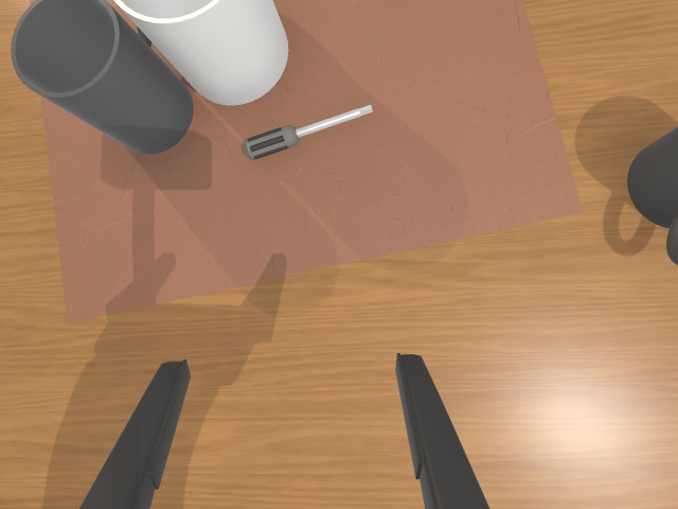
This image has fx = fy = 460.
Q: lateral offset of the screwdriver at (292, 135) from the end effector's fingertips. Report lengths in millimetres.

10 millimeters left

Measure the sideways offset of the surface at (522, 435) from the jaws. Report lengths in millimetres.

150 millimeters right

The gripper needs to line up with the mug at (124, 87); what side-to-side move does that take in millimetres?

116 millimeters left

